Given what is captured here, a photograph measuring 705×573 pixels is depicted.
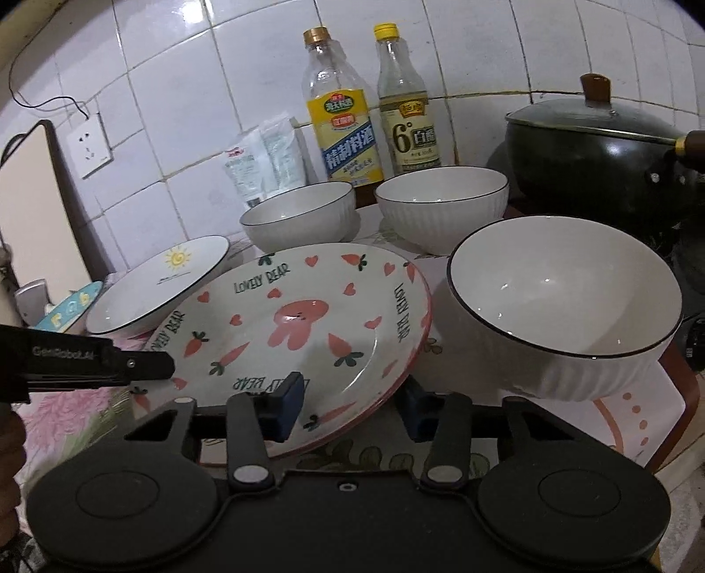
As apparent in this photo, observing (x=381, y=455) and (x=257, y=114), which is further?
(x=257, y=114)

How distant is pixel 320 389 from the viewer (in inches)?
6.85

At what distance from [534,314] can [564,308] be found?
19 mm

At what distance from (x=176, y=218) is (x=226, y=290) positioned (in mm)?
313

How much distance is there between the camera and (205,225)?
493 millimetres

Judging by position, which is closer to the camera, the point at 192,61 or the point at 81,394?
the point at 81,394

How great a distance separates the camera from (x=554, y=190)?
0.270 metres

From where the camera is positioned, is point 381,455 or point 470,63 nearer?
point 381,455

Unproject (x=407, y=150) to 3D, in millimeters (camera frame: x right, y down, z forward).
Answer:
(78, -204, 393)

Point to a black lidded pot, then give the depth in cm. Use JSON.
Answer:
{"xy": [599, 149], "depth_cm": 20.1}

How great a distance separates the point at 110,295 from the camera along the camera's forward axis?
1.157ft

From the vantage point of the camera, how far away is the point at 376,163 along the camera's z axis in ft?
1.320

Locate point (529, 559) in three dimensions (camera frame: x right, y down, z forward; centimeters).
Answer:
(2.8, 3.9, 3.3)

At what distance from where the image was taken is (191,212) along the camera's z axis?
1.577ft

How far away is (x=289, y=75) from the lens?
0.376 meters

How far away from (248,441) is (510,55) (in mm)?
580

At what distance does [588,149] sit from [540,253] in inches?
6.21

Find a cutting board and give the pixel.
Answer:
(31, 206)

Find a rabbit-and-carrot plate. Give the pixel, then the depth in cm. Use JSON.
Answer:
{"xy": [299, 326], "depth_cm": 22.9}

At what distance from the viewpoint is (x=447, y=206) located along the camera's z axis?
22.2 centimetres

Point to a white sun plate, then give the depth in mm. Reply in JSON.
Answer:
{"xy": [162, 282], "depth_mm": 390}
